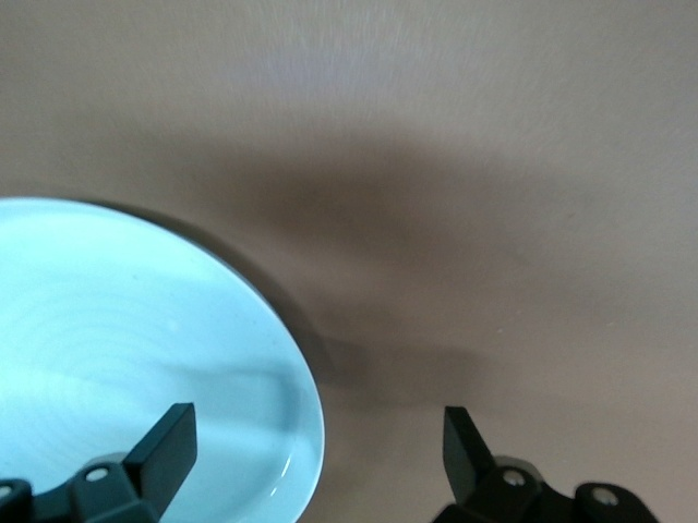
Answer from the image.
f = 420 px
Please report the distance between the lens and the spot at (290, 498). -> 18.6 cm
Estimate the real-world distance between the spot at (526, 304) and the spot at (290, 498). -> 13.2 cm
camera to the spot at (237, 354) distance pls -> 17.0 cm
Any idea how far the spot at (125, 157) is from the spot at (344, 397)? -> 12.7 cm
